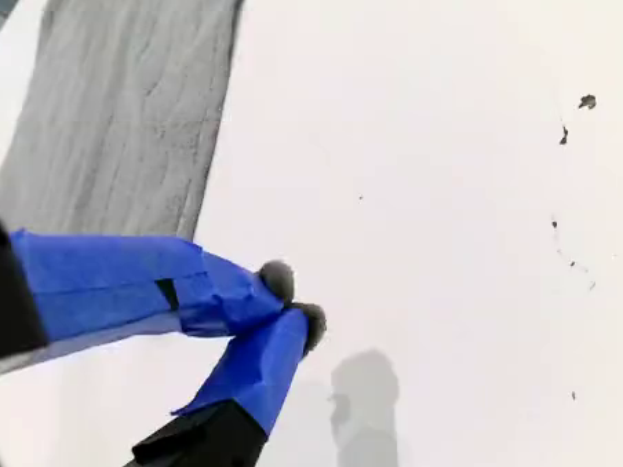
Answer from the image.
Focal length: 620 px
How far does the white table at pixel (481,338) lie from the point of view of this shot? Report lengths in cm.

The distance between the lens and the white table at pixel (481,338) is 8.5 cm.

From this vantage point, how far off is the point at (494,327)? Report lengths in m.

In this image, the depth of the point at (494,327) is roughly 0.085 m.

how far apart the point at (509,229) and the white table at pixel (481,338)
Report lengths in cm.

The straight-line distance between the point at (509,229) and the white table at pixel (481,338) is 1.6 cm.

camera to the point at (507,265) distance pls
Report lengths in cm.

In this image, the depth of the point at (507,265) is roughly 8.6 cm.

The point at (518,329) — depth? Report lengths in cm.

The distance between the lens and the point at (518,329) is 8.2 cm.

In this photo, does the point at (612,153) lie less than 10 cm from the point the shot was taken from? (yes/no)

Yes

